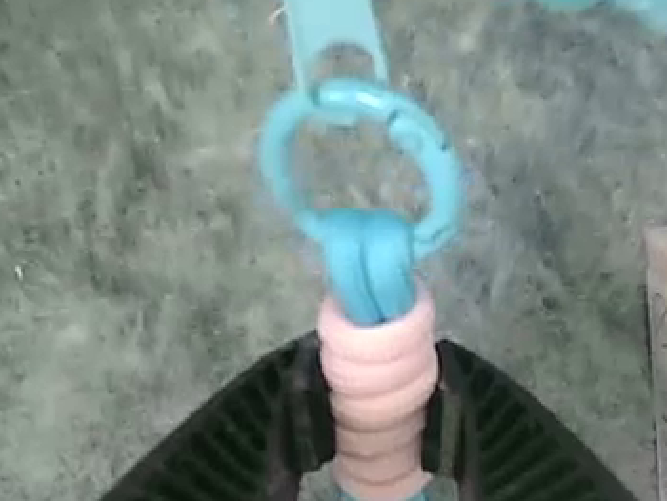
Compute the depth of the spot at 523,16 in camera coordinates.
Its depth is about 6.1 inches.
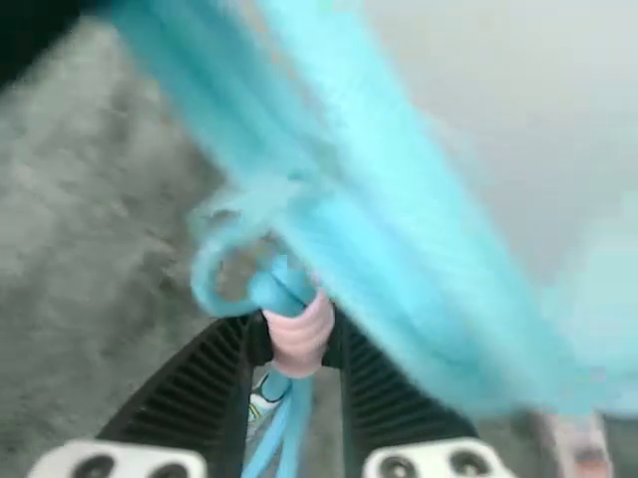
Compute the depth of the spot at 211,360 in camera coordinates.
Its depth is about 4.0 inches.
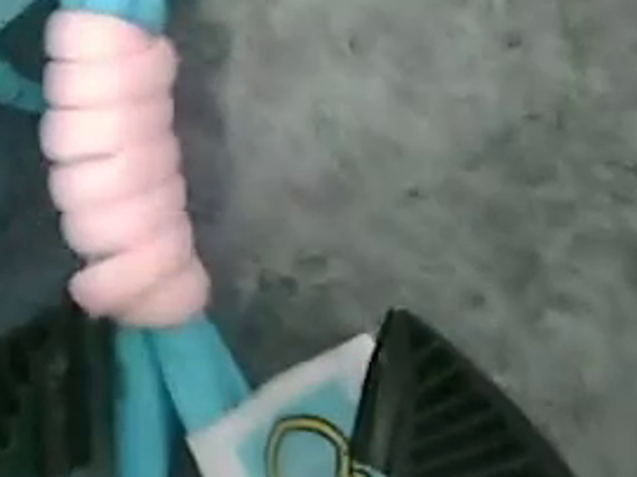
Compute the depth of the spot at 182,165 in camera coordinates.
Its depth is about 5.0 inches.
